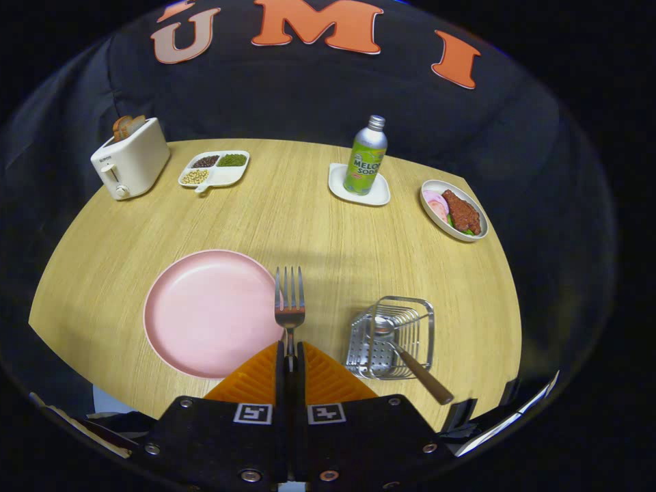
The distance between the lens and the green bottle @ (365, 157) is 37 cm.
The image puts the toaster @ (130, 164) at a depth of 29 cm.
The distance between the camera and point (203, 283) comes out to 28 cm.
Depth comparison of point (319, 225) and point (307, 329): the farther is point (319, 225).
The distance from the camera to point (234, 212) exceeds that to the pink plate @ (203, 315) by 13 cm.
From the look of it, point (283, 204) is 41 cm from the camera.
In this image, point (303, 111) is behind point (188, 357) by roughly 36 cm.
